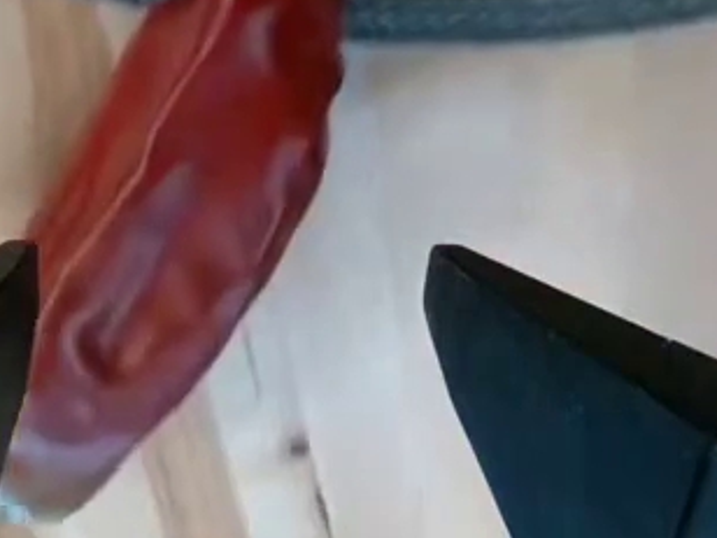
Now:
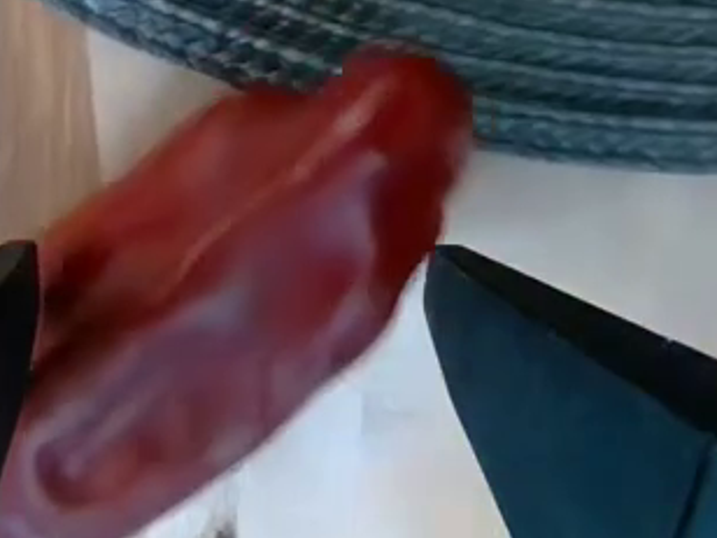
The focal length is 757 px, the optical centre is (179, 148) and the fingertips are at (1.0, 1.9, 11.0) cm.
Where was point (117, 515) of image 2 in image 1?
[155, 390]
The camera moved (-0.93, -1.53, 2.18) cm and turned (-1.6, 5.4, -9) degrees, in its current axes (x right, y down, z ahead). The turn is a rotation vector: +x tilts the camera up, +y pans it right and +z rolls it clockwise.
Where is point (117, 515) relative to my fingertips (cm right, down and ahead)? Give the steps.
Match in image 1: (155, 390)
Lens distortion: small
With the camera's turn undone = (155, 390) rotated by (1.6, -5.4, 9) degrees = (48, 357)
Disparity in y = 357 - 515 = -158 px
Pixels from centre = 357 - 148 = 209 px
Depth = (focal length * move down - pixels from centre * move ahead) / disparity = (757 * (-1.53) - 209 * 2.18) / (-158) = (-1158.21 - 455.62) / (-158) = -1613.83 / (-158) = 10.2 cm
Right of the camera = (x - centre x) * depth / focal length = (117 - 179) * 10.2 / 757 = -0.8 cm
Down from the camera = (y - centre y) * depth / focal length = (515 - 148) * 10.2 / 757 = 4.9 cm
Offset = (right, down, depth) - fingertips = (-0.8, 4.9, 10.2) - (1.0, 1.9, 11.0) = (-1.8, 3.0, -0.8) cm
Is that point where the fingertips would close? no
